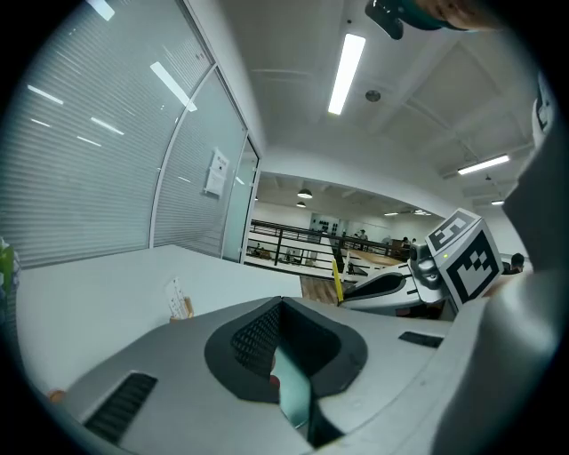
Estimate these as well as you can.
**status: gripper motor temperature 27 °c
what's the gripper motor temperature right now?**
the gripper motor is at 27 °c.

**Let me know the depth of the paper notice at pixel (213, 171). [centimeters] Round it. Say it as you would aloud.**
one hundred twenty-eight centimetres

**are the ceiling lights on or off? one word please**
on

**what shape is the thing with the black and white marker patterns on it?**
it's shaped like a cube.

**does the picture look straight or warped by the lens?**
it's warped by a wide fisheye lens, with dark rounded corners.

